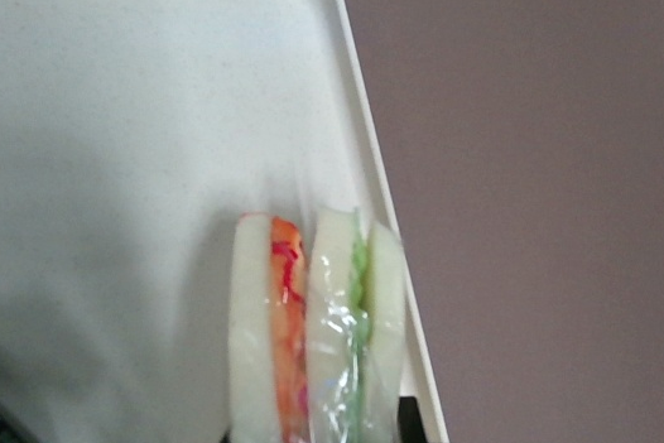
- Operator here: in the gripper camera, should I jog up or down to aim at the sandwich @ (316, 365)?
= up
- For the sandwich @ (316, 365), what's the left/right correction for the gripper, in centimeters? Positive means right.
= -0.5
